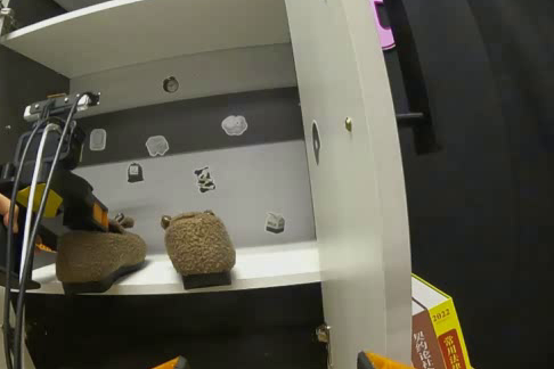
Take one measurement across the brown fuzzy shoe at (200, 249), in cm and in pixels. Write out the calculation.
Real span ≈ 7.4 cm
Opposite edges: (167, 254), (231, 245)
Apparent span = √((231 - 167)² + (254 - 245)²) = 65 px
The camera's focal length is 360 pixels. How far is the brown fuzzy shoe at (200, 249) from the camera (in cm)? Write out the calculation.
Depth = focal length · real span / apparent span = 360 · 7.4 / 65 = 41.0 cm
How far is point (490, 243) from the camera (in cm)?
78.2
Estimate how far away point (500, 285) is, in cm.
77.1
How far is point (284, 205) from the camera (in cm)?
72.7
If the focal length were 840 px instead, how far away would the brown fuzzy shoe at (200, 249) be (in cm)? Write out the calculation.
Depth = focal length · real span / apparent span = 840 · 7.4 / 65 = 95.6 cm
